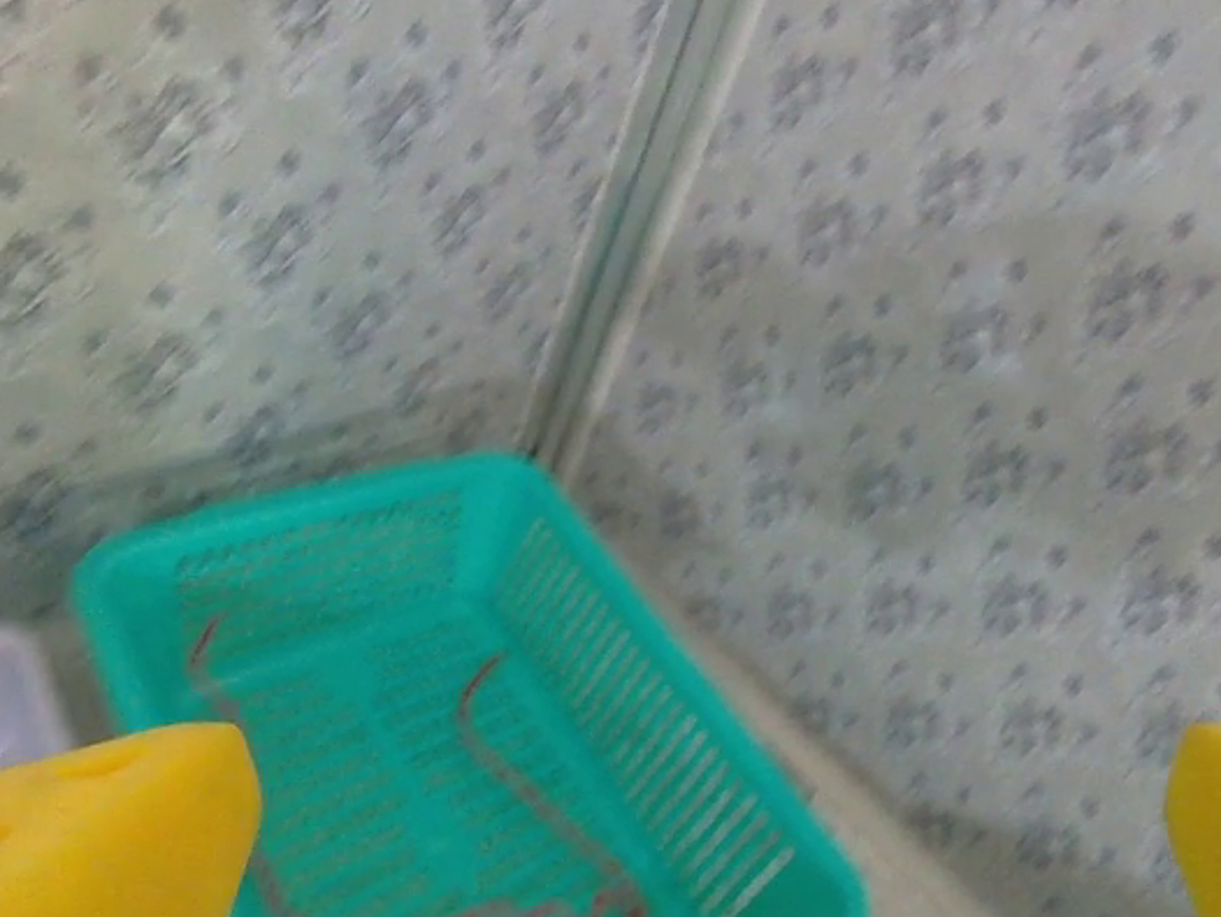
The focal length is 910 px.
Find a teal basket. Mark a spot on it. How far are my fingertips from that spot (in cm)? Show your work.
Where the fingertips would meet: at (708, 775), depth ≈ 9.3 cm
Teal basket: at (363, 595), depth ≈ 55.8 cm
Ahead = object depth − fingertip depth = 55.8 − 9.3 = 46.5 cm
Right of the fingertips ≈ -20.6 cm
Down from the fingertips ≈ 6.5 cm
Total distance = √(ahead² + right² + down²) = √(46.5² + (-20.6)² + 6.5²) = 51.3 cm
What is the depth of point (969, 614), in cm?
59.4
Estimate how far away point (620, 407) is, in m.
0.732
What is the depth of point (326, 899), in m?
0.447
